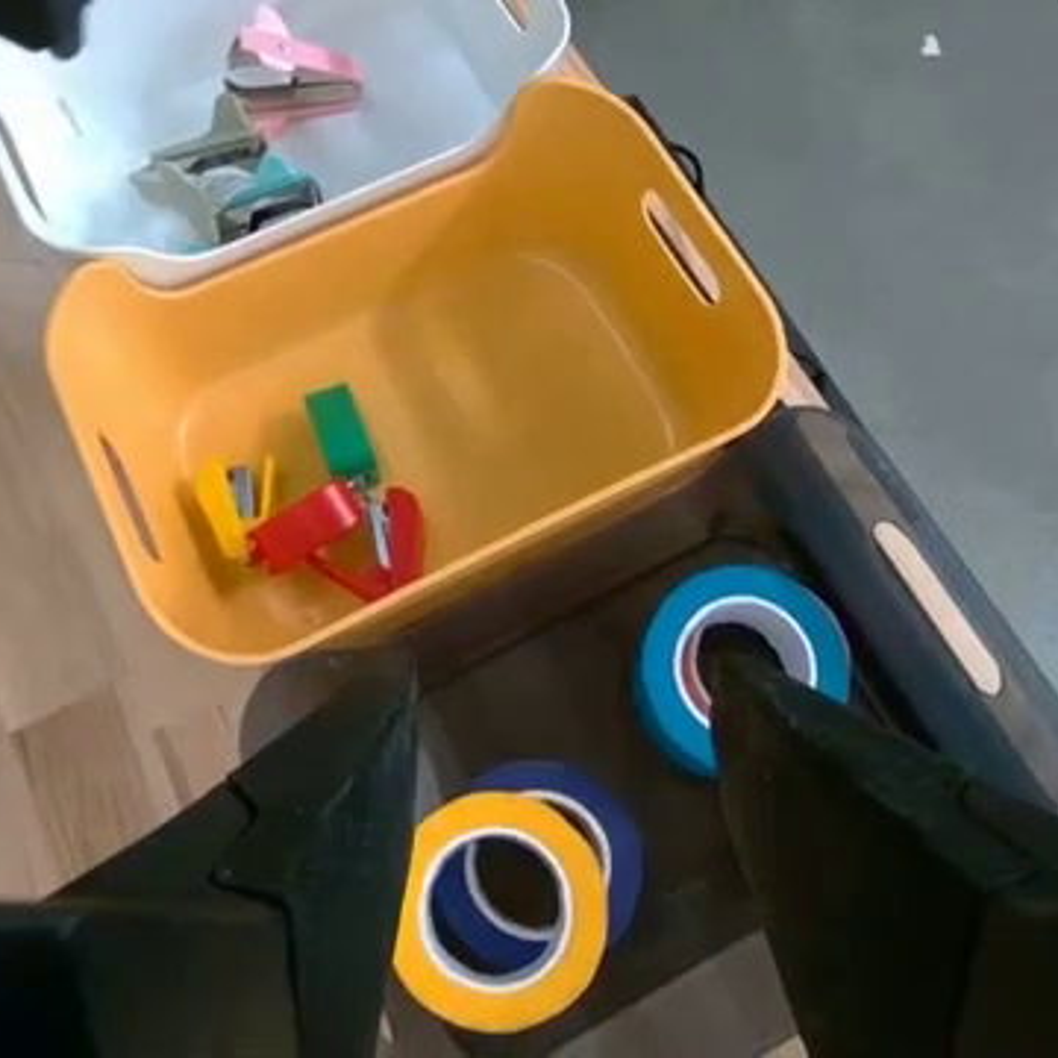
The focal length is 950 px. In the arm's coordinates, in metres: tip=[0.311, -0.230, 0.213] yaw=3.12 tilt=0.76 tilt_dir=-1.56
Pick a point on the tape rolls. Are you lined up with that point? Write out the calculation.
Tape rolls: pixel (662, 680)
Going straight down, the gripper lands at: (539, 826)
Error right in the image ≈ 0.036 m
Error up in the image ≈ 0.041 m
Image right, in the arm's axes = (cos(yaw), sin(yaw)) = (cos(3.12), sin(3.12)) = (-1.000, 0.022)
Image up, in the arm's axes = (-sin(yaw), cos(yaw)) = (-0.022, -1.000)
Move = error right · image right + error up · image up = 0.036 · (-1.000, 0.022) + 0.041 · (-0.022, -1.000) = (-0.037, -0.040) m
Goal = tip + move = (0.311, -0.230) + (-0.037, -0.040) = (0.274, -0.270) m
Length of the move = √((-0.037)² + (-0.040)²) = 0.054 m
Lined up (within 0.02 m)? 0.054 ≥ 0.02, so no
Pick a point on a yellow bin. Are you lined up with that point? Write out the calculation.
Yellow bin: pixel (530, 336)
Going straight down, the gripper lands at: (539, 826)
Error right in the image ≈ 0.001 m
Error up in the image ≈ 0.185 m
Image right, in the arm's axes = (cos(yaw), sin(yaw)) = (cos(3.12), sin(3.12)) = (-1.000, 0.022)
Image up, in the arm's axes = (-sin(yaw), cos(yaw)) = (-0.022, -1.000)
Move = error right · image right + error up · image up = 0.001 · (-1.000, 0.022) + 0.185 · (-0.022, -1.000) = (-0.005, -0.185) m
Goal = tip + move = (0.311, -0.230) + (-0.005, -0.185) = (0.306, -0.415) m
Length of the move = √((-0.005)² + (-0.185)²) = 0.185 m
Lined up (within 0.02 m)? 0.185 ≥ 0.02, so no
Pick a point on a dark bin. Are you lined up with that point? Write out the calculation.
Dark bin: pixel (912, 636)
Going straight down, the gripper lands at: (539, 826)
Error right in the image ≈ 0.116 m
Error up in the image ≈ 0.057 m
Image right, in the arm's axes = (cos(yaw), sin(yaw)) = (cos(3.12), sin(3.12)) = (-1.000, 0.022)
Image up, in the arm's axes = (-sin(yaw), cos(yaw)) = (-0.022, -1.000)
Move = error right · image right + error up · image up = 0.116 · (-1.000, 0.022) + 0.057 · (-0.022, -1.000) = (-0.117, -0.054) m
Goal = tip + move = (0.311, -0.230) + (-0.117, -0.054) = (0.194, -0.284) m
Length of the move = √((-0.117)² + (-0.054)²) = 0.129 m
Lined up (within 0.02 m)? 0.129 ≥ 0.02, so no
